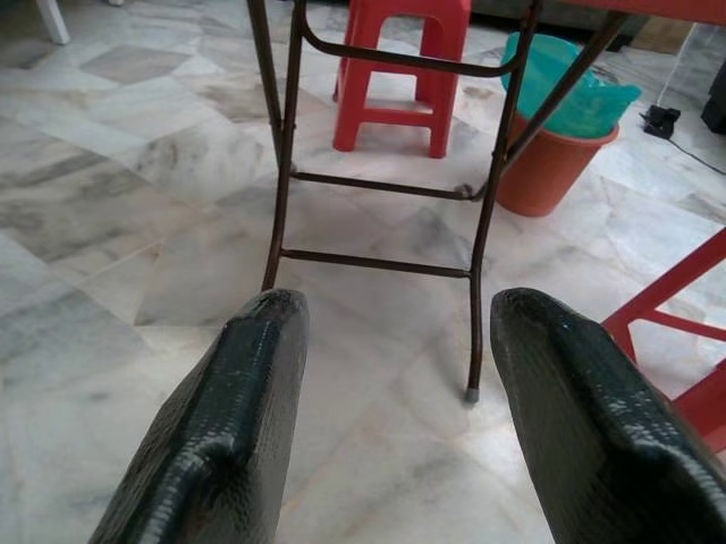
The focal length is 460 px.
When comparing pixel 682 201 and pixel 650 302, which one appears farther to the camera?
pixel 682 201

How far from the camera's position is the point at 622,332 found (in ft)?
2.793

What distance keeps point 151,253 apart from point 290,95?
462 millimetres

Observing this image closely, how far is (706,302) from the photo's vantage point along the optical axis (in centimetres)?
108.5

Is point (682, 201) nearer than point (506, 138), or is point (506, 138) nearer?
point (506, 138)

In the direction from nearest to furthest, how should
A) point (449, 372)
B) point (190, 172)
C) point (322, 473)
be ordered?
point (322, 473) → point (449, 372) → point (190, 172)

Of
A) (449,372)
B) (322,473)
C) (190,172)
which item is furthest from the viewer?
(190,172)

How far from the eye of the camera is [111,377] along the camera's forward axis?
0.808m

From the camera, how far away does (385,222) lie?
1091 mm

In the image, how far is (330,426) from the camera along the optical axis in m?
0.787

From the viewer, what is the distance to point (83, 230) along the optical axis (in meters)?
0.985

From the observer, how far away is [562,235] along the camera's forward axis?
116.0cm

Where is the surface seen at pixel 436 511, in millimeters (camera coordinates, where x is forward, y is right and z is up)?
(719, 110, -376)

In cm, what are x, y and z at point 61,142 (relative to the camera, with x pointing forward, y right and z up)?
(116.2, -76.6, 32.6)

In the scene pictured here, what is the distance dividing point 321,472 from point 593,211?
0.976 m

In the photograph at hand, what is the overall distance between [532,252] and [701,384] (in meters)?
0.528

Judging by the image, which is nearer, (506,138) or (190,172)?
(506,138)

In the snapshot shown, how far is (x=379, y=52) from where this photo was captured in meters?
0.719

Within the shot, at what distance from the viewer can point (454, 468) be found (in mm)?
764

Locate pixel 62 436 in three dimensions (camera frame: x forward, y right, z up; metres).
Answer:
(0.741, -0.486, -0.267)

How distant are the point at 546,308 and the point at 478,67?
0.724 m

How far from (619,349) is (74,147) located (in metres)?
1.367

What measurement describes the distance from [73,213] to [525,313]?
3.777ft
